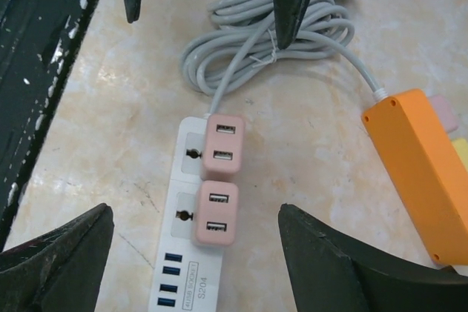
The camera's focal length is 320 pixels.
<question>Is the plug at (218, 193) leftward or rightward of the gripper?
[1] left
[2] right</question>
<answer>2</answer>
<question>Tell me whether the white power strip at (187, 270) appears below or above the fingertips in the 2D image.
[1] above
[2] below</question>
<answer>2</answer>
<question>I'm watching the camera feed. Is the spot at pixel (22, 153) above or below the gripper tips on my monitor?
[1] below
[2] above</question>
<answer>2</answer>
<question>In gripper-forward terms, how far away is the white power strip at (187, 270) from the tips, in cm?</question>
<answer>1.4 centimeters</answer>
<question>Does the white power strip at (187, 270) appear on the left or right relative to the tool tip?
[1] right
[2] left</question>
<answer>2</answer>
